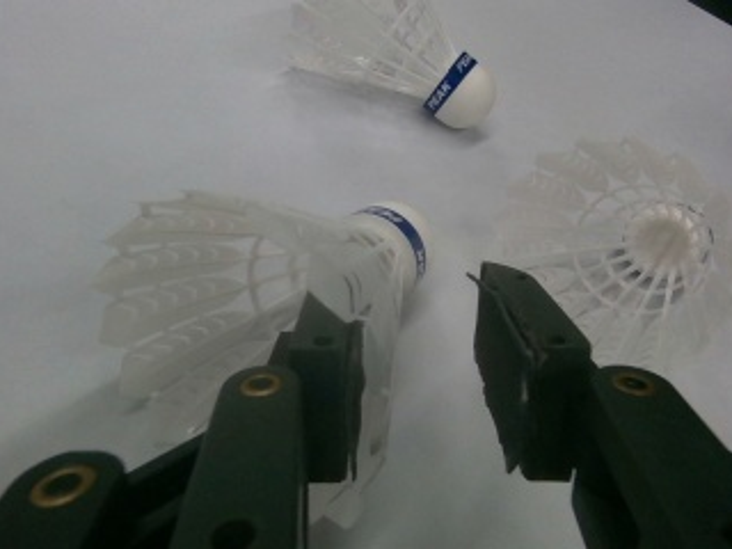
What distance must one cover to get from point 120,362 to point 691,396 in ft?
0.523

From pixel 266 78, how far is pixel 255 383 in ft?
0.518

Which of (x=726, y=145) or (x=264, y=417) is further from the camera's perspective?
(x=726, y=145)

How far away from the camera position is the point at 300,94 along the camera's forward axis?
194 mm

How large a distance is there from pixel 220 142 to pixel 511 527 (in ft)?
0.469

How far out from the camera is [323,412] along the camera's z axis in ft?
0.237

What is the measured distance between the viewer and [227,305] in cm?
10.0

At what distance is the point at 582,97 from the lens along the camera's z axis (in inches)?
9.81

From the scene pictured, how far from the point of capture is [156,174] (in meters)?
0.153

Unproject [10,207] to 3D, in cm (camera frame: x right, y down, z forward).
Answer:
(-9.6, -1.8, 13.4)

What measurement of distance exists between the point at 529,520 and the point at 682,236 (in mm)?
104

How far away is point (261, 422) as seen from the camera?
0.199 ft

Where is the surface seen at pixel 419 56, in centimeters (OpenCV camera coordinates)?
(2.0, -8.0, 18.2)

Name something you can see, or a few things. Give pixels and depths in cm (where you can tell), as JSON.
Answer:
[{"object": "white shuttlecock", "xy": [264, 284]}, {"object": "table", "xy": [26, 117], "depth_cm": 15.4}]

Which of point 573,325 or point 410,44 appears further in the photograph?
point 410,44

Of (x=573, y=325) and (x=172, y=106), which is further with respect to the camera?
(x=172, y=106)

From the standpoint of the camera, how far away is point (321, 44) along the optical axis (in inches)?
7.06

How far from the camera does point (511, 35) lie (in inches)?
10.77
